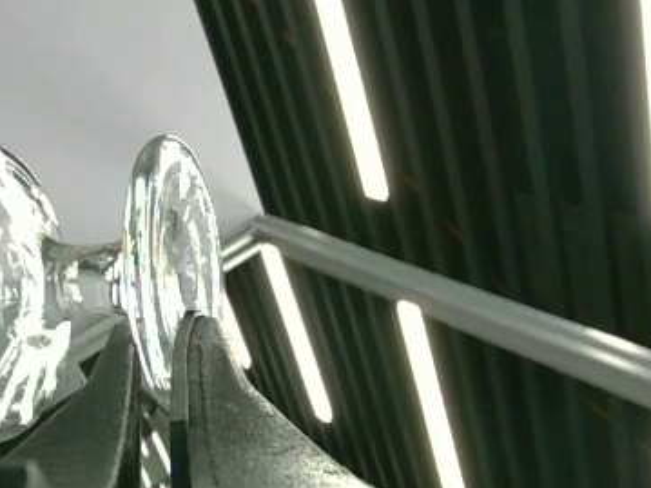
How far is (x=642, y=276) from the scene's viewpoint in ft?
7.00

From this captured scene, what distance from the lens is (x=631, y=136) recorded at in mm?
1965

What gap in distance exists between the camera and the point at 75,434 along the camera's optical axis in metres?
0.09

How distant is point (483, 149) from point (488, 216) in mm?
228

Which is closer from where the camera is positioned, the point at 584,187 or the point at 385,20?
the point at 584,187

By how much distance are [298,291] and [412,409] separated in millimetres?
687

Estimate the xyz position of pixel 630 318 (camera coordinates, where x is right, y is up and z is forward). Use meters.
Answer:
(0.772, -0.192, 2.224)

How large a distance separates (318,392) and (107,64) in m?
3.09

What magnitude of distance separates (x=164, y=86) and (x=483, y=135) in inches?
57.35

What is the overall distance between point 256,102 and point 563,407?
149.5 cm

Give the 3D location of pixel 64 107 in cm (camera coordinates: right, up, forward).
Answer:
(-29.5, 15.4, 85.0)

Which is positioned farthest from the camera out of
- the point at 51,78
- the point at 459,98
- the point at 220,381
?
the point at 459,98

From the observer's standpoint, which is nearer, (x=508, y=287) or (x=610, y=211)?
(x=610, y=211)

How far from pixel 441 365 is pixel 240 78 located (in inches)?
50.84

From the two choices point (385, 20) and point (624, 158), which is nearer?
point (624, 158)

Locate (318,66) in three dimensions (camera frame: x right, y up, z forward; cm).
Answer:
(-3.3, 59.1, 264.2)

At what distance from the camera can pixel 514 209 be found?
2.32 m

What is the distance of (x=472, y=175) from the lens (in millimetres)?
2370

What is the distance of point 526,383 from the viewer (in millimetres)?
2604

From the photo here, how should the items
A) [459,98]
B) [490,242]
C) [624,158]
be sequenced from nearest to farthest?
[624,158] < [459,98] < [490,242]

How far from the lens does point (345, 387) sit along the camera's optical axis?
3.64 m

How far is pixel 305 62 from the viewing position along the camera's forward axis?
8.824 ft

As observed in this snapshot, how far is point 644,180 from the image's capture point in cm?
199.7
